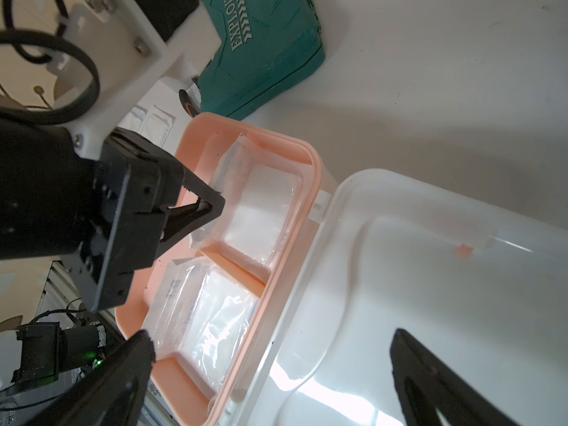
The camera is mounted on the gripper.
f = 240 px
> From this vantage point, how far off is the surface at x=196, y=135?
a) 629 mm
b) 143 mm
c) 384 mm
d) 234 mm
d) 234 mm
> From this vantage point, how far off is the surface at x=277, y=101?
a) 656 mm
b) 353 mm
b) 353 mm
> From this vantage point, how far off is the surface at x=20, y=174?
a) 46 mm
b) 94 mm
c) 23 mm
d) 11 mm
b) 94 mm
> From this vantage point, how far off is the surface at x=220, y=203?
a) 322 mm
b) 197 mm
b) 197 mm
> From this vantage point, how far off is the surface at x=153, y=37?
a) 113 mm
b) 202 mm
a) 113 mm
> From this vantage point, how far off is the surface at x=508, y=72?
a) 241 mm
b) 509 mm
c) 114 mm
a) 241 mm
